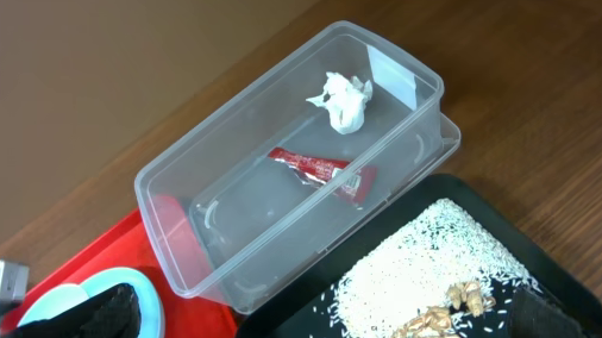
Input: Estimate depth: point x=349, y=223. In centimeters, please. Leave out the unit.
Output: 41.6
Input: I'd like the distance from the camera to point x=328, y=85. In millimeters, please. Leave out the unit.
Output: 488
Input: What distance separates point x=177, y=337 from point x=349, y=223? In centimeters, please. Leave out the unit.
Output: 22.8
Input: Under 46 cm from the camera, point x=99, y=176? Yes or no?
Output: No
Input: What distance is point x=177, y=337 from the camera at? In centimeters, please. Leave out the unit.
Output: 43.6
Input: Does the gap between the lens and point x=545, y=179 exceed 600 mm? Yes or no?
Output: No
